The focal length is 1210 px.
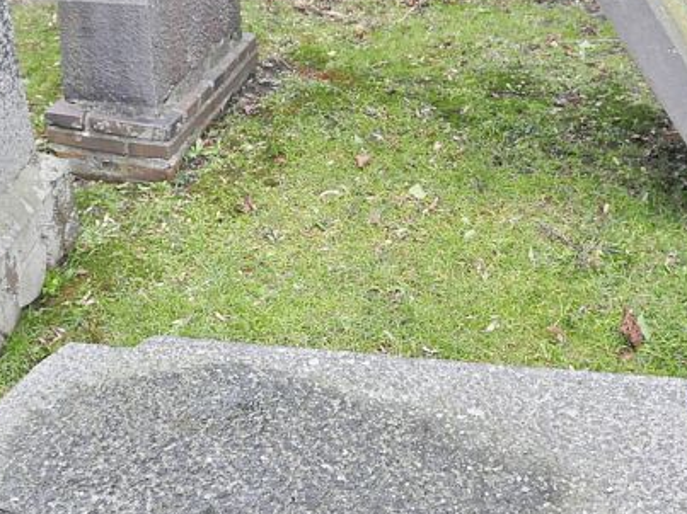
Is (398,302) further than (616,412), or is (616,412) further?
(398,302)

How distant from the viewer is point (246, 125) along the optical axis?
5656 millimetres

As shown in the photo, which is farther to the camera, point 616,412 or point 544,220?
point 544,220

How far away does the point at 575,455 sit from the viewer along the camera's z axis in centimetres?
302

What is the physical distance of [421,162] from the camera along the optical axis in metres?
5.31

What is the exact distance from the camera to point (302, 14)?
7193 mm

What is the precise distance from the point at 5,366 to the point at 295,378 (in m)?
1.19

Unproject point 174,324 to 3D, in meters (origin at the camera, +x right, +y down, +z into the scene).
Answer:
(-0.58, 0.23, 4.24)

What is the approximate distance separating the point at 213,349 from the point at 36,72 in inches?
128

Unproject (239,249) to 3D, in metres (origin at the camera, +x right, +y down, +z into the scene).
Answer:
(-0.40, -0.03, 4.69)

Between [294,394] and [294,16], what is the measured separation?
4.26 meters

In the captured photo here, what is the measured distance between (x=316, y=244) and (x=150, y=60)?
1083 millimetres

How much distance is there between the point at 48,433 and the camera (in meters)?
3.22

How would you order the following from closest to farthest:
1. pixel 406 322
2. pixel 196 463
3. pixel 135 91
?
pixel 196 463 < pixel 406 322 < pixel 135 91

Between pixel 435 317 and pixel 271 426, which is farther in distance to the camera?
pixel 435 317

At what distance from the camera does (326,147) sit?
5463 millimetres

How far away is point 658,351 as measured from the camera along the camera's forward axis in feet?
13.2

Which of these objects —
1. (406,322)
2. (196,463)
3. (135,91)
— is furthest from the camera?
(135,91)

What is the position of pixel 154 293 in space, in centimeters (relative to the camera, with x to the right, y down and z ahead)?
(-68, 13, 442)

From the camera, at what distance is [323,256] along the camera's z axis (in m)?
4.63

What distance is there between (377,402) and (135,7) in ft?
7.74

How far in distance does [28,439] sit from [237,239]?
169 cm

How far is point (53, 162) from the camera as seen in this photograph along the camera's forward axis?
14.8ft
